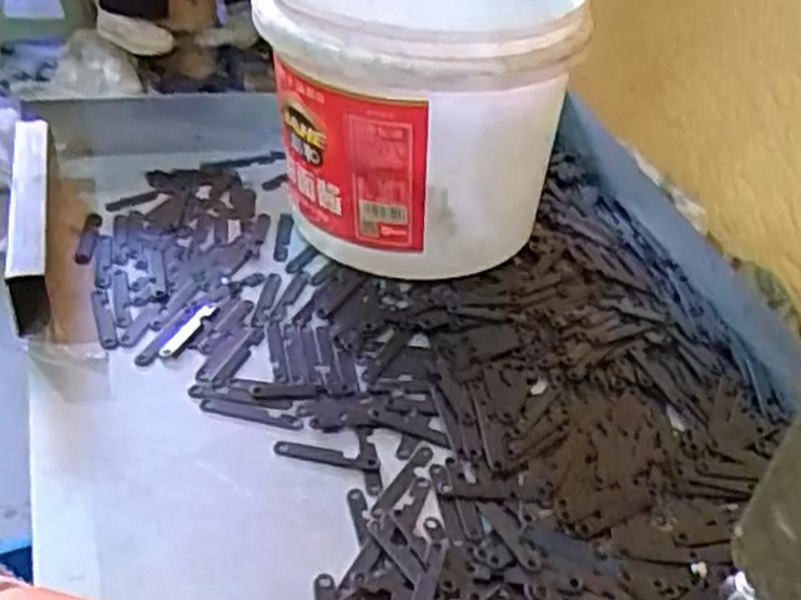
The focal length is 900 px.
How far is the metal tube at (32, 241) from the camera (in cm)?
50.6
